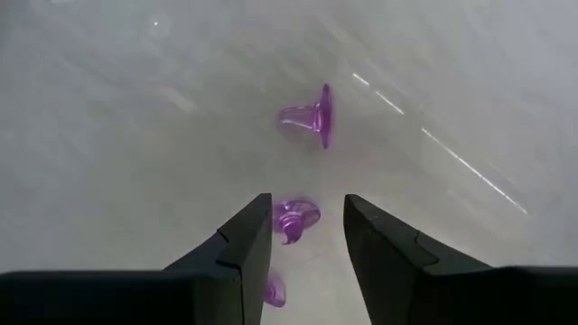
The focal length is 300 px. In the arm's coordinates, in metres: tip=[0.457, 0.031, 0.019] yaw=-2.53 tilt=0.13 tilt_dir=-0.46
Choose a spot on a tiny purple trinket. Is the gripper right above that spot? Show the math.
Tiny purple trinket: at (295, 218)
Where the gripper would land: (315, 194)
Error right in the picture: about -0.009 m
Error up in the picture: about -0.011 m
Picture right, in the arm's axes = (cos(yaw), sin(yaw)) = (cos(-2.53), sin(-2.53)) = (-0.819, -0.574)
Picture up, in the arm's axes = (-sin(yaw), cos(yaw)) = (0.574, -0.819)
Move = error right * picture right + error up * picture up = -0.009 * (-0.819, -0.574) + (-0.011) * (0.574, -0.819) = (0.001, 0.014) m
Target = tip + move = (0.457, 0.031) + (0.001, 0.014) = (0.458, 0.045) m
Distance to move = sqrt(0.001^2 + 0.014^2) = 0.014 m
Lined up (within 0.02 m)? 0.014 < 0.02, so yes
